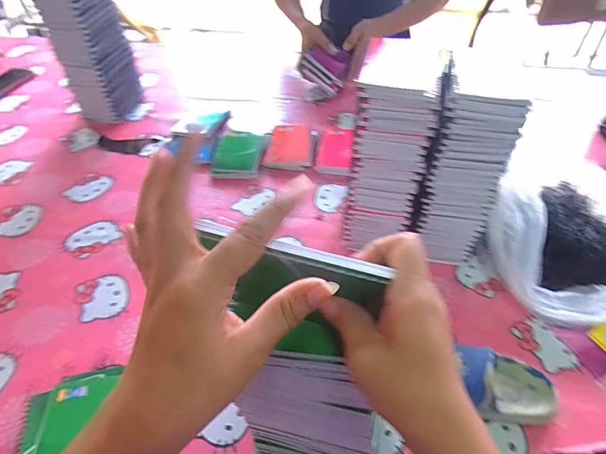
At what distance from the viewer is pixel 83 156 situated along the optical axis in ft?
2.84

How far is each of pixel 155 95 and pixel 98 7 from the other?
0.21 metres

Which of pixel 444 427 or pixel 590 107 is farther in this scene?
pixel 590 107

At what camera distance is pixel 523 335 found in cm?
54.5

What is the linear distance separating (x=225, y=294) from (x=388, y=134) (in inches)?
14.21

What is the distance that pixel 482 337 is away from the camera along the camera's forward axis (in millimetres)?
551

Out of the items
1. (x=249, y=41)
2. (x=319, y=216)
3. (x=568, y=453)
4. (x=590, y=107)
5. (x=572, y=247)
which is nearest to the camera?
(x=568, y=453)

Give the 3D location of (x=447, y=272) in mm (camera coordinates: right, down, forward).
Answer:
(227, 71, 622)

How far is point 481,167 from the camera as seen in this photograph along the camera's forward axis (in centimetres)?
50.6

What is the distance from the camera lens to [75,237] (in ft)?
2.32

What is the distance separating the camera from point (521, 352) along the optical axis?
530 mm

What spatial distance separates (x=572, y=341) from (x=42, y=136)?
42.83 inches

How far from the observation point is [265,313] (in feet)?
0.70

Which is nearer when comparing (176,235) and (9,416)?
(176,235)

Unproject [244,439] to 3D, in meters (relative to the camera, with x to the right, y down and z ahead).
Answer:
(-0.067, 0.246, 0.474)

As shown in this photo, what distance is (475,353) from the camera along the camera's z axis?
1.558ft

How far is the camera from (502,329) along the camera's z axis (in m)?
0.56

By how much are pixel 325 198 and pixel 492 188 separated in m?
0.31

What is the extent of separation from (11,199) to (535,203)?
882 mm

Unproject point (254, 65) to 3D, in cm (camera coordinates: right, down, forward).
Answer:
(-17.7, -60.8, 153.4)

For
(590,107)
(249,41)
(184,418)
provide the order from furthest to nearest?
(249,41) > (590,107) > (184,418)

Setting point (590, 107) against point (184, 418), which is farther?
point (590, 107)

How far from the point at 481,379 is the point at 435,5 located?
3.279 feet
